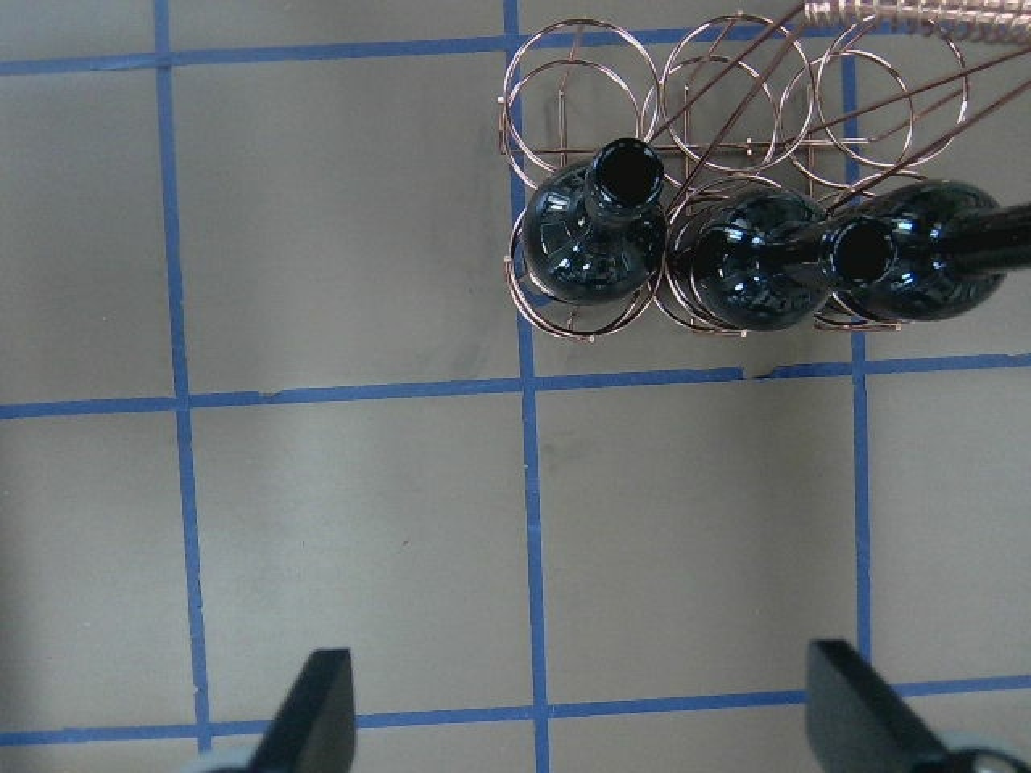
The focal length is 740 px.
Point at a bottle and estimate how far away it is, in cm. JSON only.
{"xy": [596, 221], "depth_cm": 30.5}
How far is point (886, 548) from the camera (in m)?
0.539
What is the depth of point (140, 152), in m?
0.517
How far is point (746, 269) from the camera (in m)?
0.352
